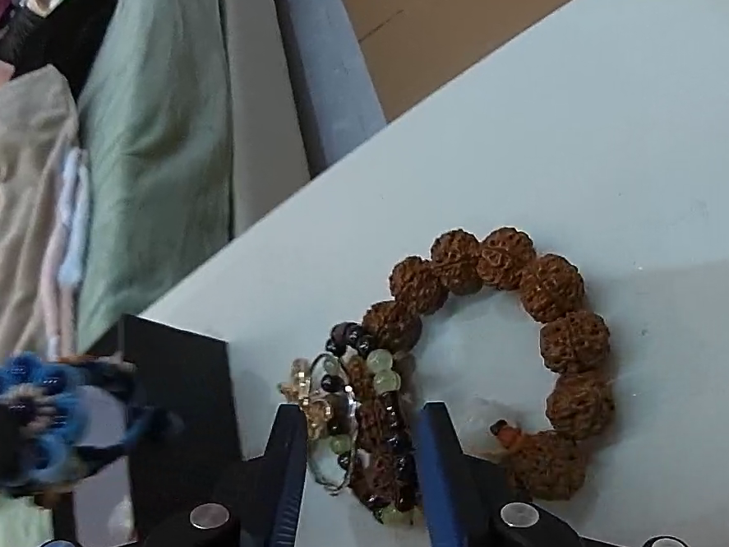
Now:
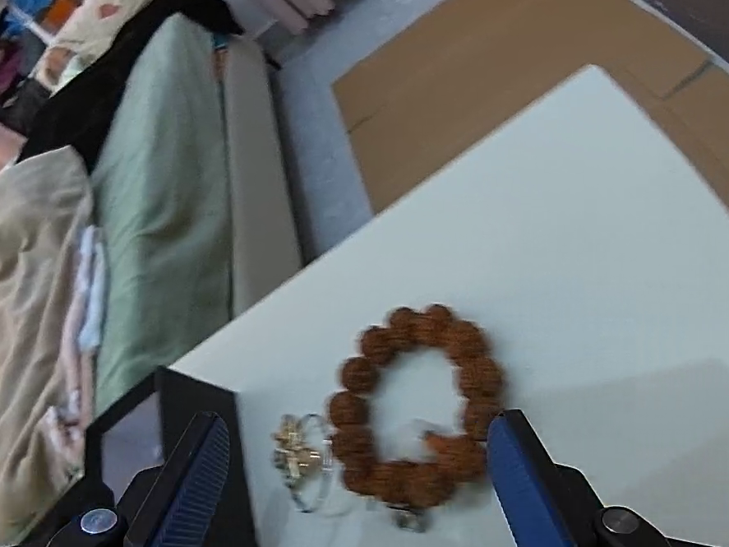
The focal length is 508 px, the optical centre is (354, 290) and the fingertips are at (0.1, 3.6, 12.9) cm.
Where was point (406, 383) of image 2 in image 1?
[464, 339]
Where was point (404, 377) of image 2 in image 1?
[461, 330]
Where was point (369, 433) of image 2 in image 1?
[407, 408]
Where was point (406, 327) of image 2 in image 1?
[459, 261]
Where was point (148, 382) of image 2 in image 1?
[116, 328]
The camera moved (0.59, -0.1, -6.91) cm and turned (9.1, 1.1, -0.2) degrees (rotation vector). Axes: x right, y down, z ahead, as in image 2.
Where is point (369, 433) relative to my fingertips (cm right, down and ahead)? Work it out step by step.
Same point in image 1: (407, 408)
Lens distortion: small
Without the rotation = (407, 408) rotated by (-9.1, -1.1, 0.2) degrees = (399, 497)
Shift in y = 497 - 433 = 64 px
Pixels from centre = 497 - 290 = 207 px
Depth = (focal length * move down - pixels from centre * move ahead) / shift = (508 * (-0.1) - 207 * (-6.91)) / 64 = (-50.8 - (-1430.37)) / 64 = 1379.57 / 64 = 21.6 cm
Right of the camera = (x - centre x) * depth / focal length = (369 - 354) * 21.6 / 508 = 0.6 cm
Down from the camera = (y - centre y) * depth / focal length = (433 - 290) * 21.6 / 508 = 6.1 cm
From the fingertips = (right, down, depth) - fingertips = (0.6, 6.1, 21.6) - (0.1, 3.6, 12.9) = (0.5, 2.5, 8.7) cm
Between the fingers? no
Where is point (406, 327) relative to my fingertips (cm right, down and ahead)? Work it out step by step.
Same point in image 1: (459, 261)
Lens distortion: small
Without the rotation = (459, 261) rotated by (-9.1, -1.1, 0.2) degrees = (449, 342)
Shift in x = 449 - 406 = 43 px
Pixels from centre = 449 - 354 = 95 px
Depth = (focal length * move right - pixels from centre * move ahead) / shift = (508 * 0.59 - 95 * (-6.91)) / 43 = (299.72 - (-656.45)) / 43 = 956.17 / 43 = 22.2 cm
Right of the camera = (x - centre x) * depth / focal length = (406 - 354) * 22.2 / 508 = 2.3 cm
Down from the camera = (y - centre y) * depth / focal length = (327 - 290) * 22.2 / 508 = 1.6 cm
From the fingertips = (right, down, depth) - fingertips = (2.3, 1.6, 22.2) - (0.1, 3.6, 12.9) = (2.2, -2.0, 9.3) cm
Between the fingers? no
